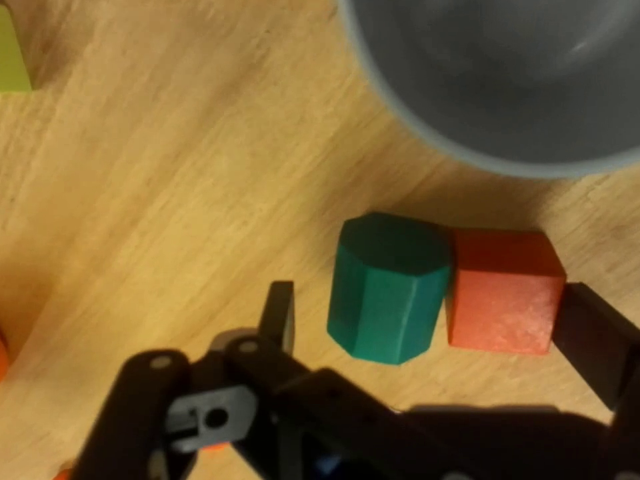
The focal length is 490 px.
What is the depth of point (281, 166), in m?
0.176
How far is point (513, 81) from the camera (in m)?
0.146
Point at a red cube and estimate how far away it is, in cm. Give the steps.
Position in the image: (503, 301)
Endpoints: (500, 352), (507, 231)
Size in the image = √((507 − 500)² + (352 − 231)²) = 121 px
Physical size ≈ 4.1 cm
Depth = focal length × physical size ÷ size in the image = 490 × 4.1 ÷ 121 = 16.6 cm
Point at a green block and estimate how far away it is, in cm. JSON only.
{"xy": [391, 293], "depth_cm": 14.9}
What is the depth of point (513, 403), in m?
0.212
